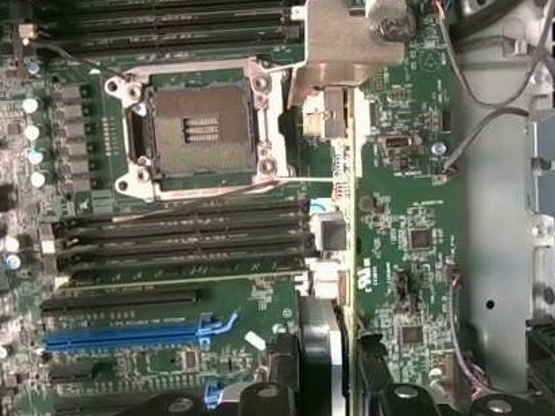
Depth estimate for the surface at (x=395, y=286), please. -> 31 cm
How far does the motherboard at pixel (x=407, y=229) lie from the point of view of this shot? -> 31 cm
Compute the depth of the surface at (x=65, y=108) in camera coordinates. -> 30 cm
